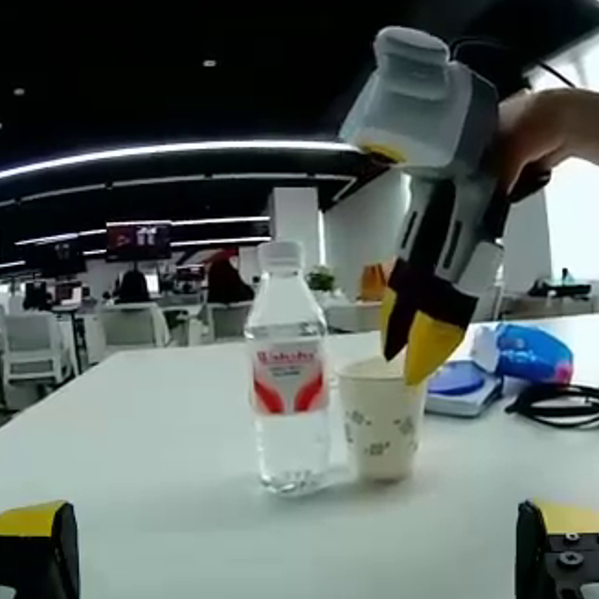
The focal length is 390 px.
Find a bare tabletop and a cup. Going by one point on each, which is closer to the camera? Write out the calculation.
Bare tabletop: pixel (276, 596), depth ≈ 16.1 cm
Cup: pixel (381, 418), depth ≈ 26.4 cm
Compare the depths: 16.1 < 26.4
Closer to the camera: bare tabletop
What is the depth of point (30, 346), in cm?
249.2
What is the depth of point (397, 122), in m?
0.180
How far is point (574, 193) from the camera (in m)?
2.258
